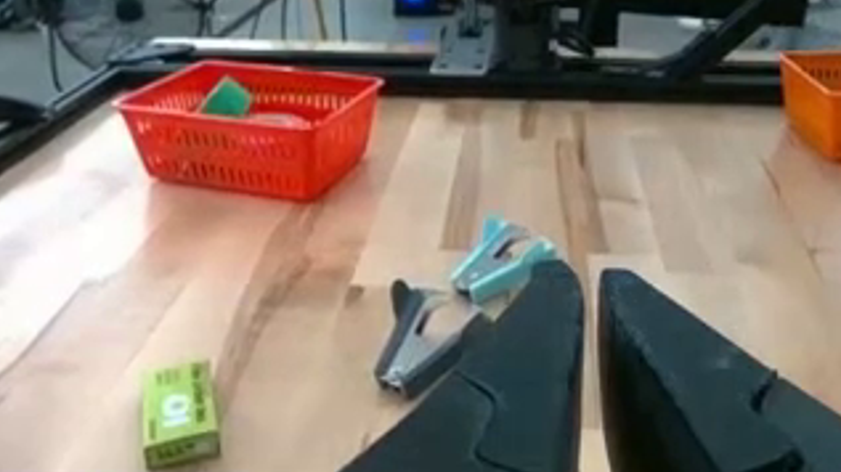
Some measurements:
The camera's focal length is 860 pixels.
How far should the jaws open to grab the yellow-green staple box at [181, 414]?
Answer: 0.030 m
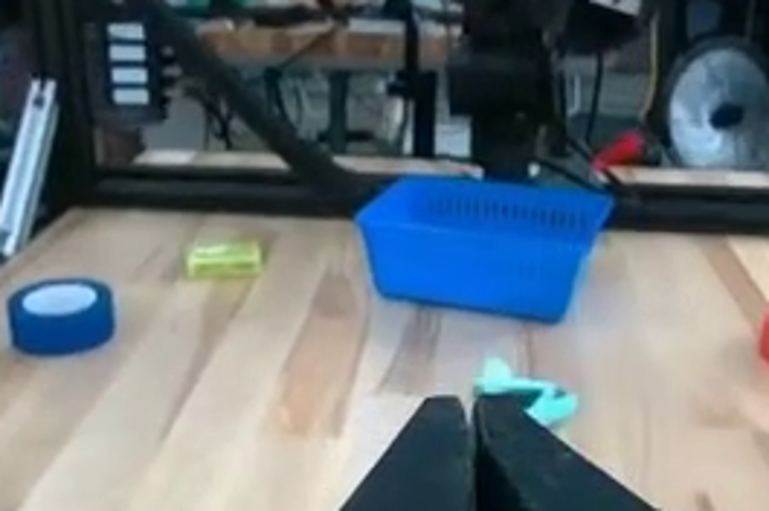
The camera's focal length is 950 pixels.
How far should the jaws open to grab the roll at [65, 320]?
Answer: 0.058 m
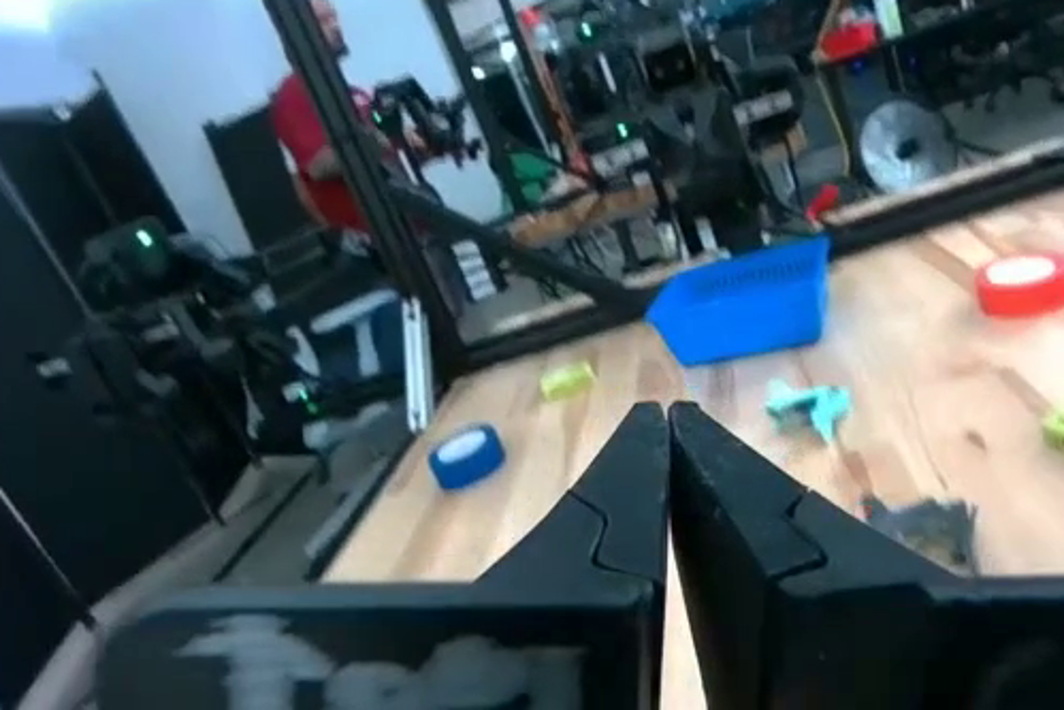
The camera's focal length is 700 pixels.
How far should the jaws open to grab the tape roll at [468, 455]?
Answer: 0.059 m
